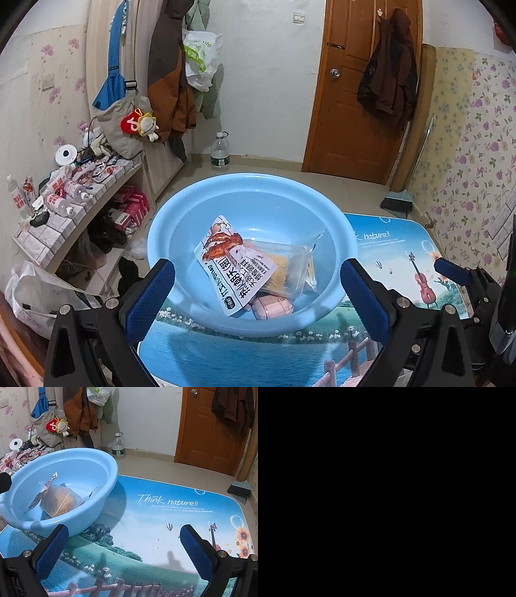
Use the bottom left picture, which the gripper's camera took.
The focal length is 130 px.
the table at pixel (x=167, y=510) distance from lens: 302 millimetres
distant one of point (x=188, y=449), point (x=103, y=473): Point (x=188, y=449)
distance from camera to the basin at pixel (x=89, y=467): 355 millimetres
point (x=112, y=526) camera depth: 267 millimetres
